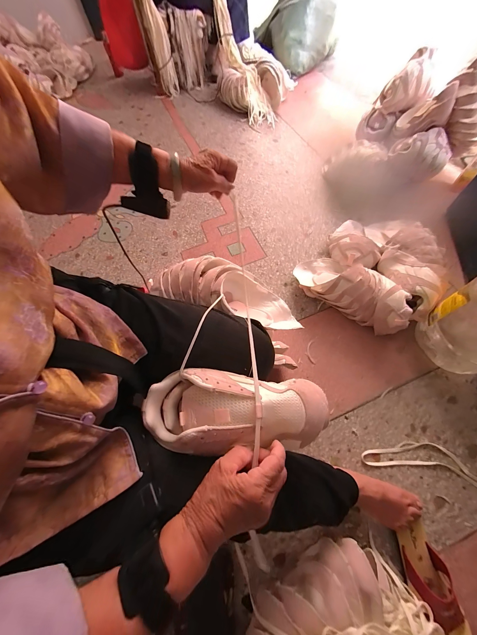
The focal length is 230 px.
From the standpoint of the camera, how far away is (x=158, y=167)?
0.330 m

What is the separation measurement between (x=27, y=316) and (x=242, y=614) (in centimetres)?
72.1

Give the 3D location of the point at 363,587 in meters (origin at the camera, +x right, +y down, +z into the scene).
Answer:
(0.212, 0.459, 0.391)

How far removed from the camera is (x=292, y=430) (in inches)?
11.71

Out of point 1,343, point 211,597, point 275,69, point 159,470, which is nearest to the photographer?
point 1,343

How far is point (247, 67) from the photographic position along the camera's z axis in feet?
4.224

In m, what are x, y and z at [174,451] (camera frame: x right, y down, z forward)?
(-0.085, 0.178, 0.305)

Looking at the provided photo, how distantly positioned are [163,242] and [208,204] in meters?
0.285

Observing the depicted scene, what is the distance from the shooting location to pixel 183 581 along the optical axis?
0.193 meters

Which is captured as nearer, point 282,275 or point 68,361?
point 68,361

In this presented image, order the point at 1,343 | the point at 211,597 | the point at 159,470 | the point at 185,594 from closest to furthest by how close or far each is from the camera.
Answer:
the point at 1,343
the point at 185,594
the point at 159,470
the point at 211,597

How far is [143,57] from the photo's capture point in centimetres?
143.2

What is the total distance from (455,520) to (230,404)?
66.0cm

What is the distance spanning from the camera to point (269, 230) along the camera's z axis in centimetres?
96.9

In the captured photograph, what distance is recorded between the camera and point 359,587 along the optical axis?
1.291 ft

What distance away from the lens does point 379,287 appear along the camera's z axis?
67.9 cm

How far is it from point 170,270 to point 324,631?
72.9 cm

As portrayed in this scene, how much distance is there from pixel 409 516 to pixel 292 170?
1.318 m

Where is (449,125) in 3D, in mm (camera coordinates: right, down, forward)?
(802, -731, 874)

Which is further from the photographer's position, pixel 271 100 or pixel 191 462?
pixel 271 100

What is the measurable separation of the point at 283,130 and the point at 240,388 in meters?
1.507

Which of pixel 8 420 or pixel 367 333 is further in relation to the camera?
pixel 367 333

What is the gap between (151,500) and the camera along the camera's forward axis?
240 millimetres
